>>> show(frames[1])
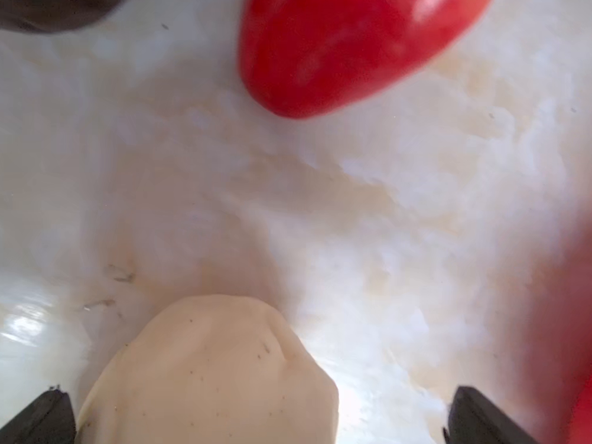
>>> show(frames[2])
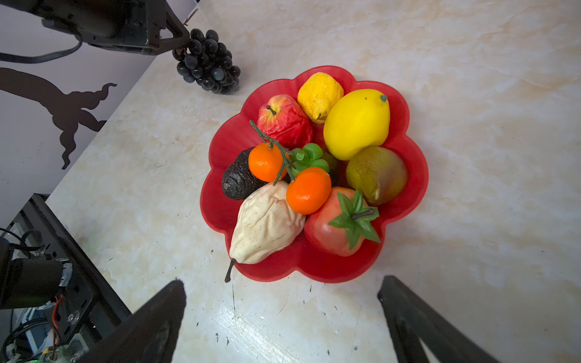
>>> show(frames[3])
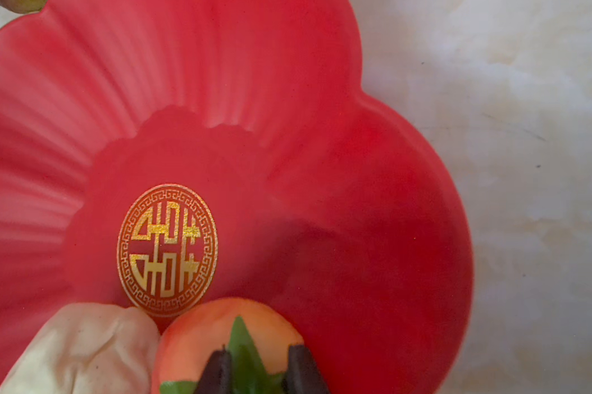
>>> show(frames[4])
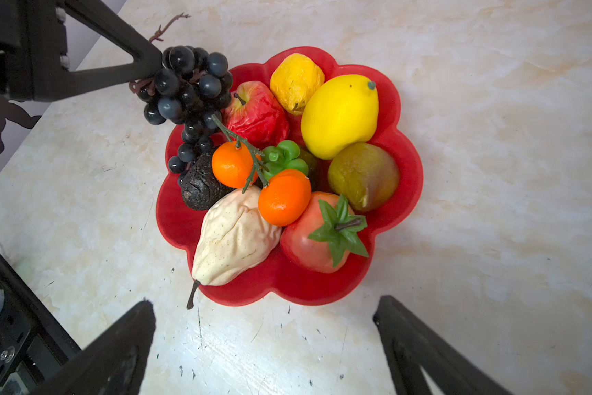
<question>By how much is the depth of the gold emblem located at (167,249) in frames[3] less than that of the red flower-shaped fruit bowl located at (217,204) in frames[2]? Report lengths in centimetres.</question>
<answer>6.8</answer>
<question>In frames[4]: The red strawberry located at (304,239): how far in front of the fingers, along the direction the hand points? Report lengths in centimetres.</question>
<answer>7.2</answer>
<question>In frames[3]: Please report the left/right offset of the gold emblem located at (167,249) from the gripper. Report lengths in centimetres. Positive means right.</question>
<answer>-4.7</answer>
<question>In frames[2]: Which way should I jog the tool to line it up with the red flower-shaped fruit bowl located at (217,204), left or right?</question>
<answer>left</answer>
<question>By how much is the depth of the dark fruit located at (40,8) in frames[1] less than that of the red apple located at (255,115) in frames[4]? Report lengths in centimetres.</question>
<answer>14.9</answer>
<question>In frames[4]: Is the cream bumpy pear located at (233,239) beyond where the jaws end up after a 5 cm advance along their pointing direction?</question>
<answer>Yes</answer>
